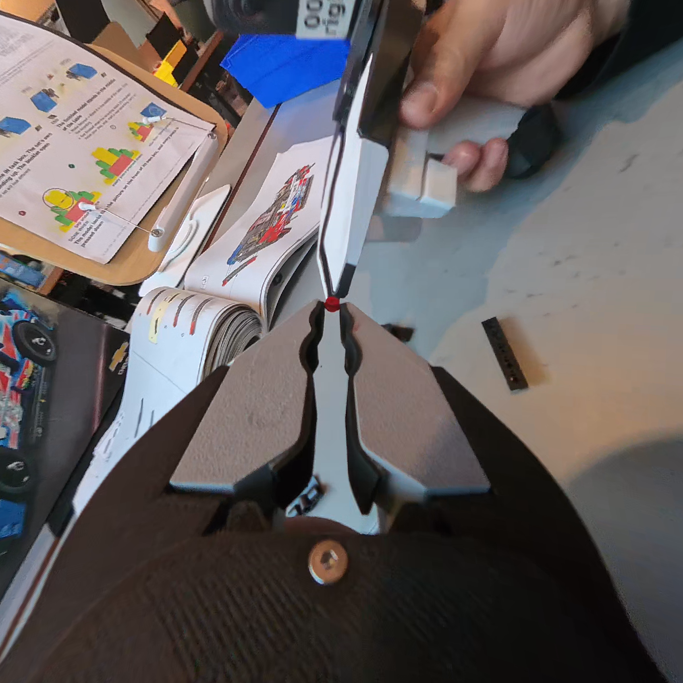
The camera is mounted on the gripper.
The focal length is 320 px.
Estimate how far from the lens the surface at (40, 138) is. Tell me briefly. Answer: 15in or so.
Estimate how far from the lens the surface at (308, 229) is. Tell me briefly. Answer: 12in or so.
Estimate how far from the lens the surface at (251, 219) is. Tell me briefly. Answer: 16in or so.
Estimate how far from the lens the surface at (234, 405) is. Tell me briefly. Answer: 3in or so.
